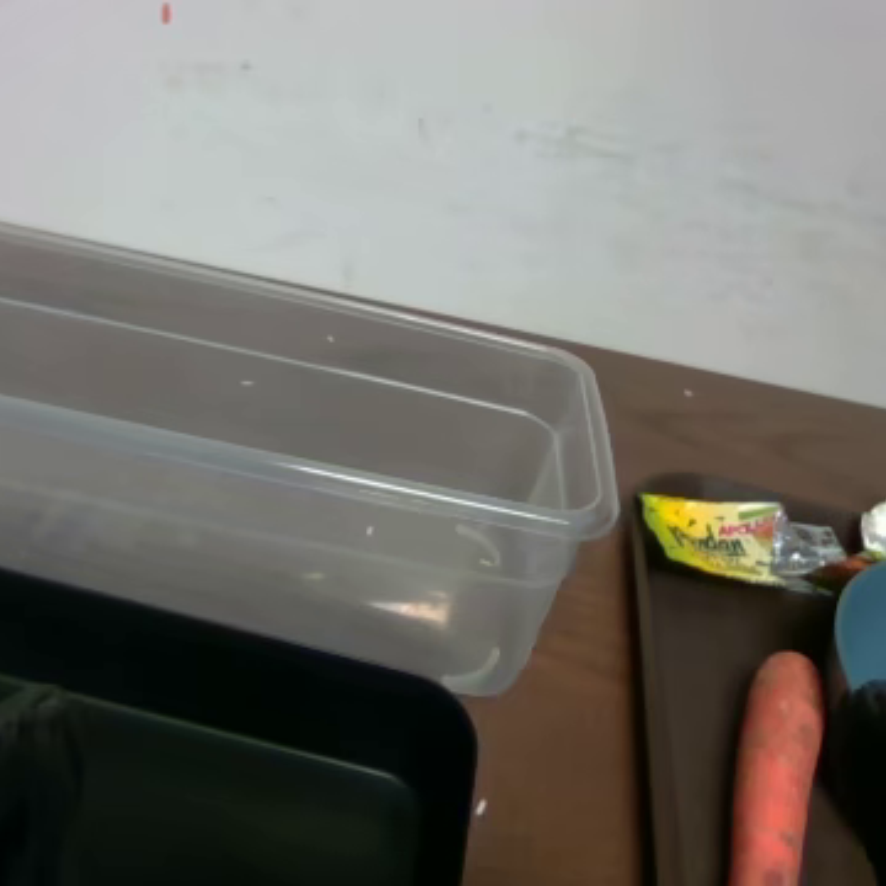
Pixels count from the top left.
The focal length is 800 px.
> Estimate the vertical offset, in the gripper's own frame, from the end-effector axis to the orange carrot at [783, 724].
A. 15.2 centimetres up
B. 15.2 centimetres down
B
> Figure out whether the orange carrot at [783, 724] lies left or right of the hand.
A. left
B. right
B
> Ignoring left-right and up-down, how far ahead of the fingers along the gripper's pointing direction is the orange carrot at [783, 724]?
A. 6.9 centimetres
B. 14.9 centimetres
B
